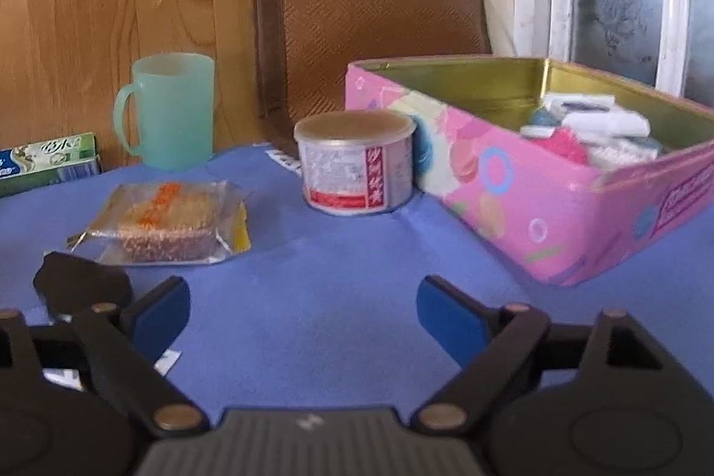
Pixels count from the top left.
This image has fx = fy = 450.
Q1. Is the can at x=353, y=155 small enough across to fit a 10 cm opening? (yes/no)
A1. yes

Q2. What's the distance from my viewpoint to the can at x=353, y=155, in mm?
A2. 281 mm

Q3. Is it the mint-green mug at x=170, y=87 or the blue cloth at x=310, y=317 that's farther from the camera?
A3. the mint-green mug

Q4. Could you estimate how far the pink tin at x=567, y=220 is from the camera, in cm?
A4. 19.8 cm

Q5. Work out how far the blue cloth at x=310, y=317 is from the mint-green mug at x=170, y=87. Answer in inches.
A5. 10.1 in

